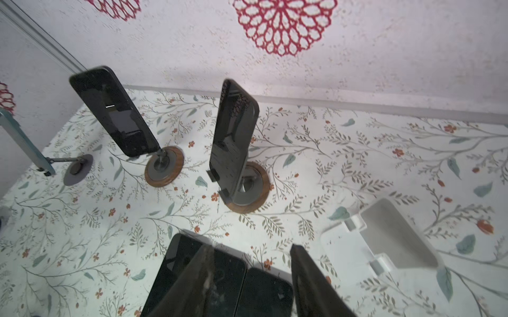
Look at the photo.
Q1. Which edge of the image, left or right, is the slim black phone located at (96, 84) closer to than the gripper is?
A1. left

Q2. If the slim black phone were nudged away from the picture's centre line, which way would it travel, left or right?
A2. left

